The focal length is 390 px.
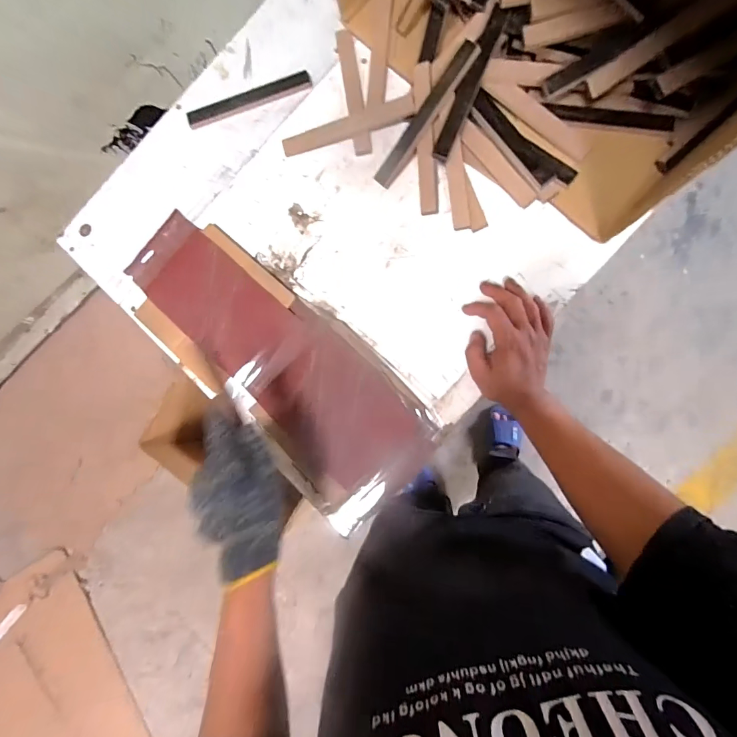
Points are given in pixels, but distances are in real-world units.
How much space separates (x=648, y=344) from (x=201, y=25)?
156.2cm

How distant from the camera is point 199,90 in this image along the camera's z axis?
55.2 centimetres

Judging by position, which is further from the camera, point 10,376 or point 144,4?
point 10,376

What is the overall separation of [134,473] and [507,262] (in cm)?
146.0

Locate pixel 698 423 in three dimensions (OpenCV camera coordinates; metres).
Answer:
(0.984, 0.163, 1.169)

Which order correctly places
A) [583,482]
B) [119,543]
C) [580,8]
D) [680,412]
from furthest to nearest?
[119,543] → [680,412] → [580,8] → [583,482]

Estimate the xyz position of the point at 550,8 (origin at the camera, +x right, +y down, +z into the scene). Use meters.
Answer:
(0.195, -0.385, 0.420)

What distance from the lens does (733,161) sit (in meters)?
1.159

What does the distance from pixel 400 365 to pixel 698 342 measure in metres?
1.200

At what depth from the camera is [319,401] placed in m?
0.483

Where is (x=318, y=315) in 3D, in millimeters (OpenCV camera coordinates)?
(-63, -67, 496)

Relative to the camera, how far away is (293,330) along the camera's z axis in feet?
1.642

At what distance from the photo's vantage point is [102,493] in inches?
55.01

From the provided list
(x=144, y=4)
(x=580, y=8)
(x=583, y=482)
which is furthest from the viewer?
(x=144, y=4)

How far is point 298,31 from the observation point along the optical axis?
1.774ft

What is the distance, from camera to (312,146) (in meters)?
0.524

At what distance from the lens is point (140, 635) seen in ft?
4.568

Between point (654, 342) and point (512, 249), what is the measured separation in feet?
3.381

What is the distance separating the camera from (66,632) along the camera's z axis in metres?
1.402

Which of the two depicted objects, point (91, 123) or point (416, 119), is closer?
point (416, 119)

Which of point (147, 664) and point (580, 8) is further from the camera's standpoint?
point (147, 664)

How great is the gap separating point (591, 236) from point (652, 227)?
1.027 m

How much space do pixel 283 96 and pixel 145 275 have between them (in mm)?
310
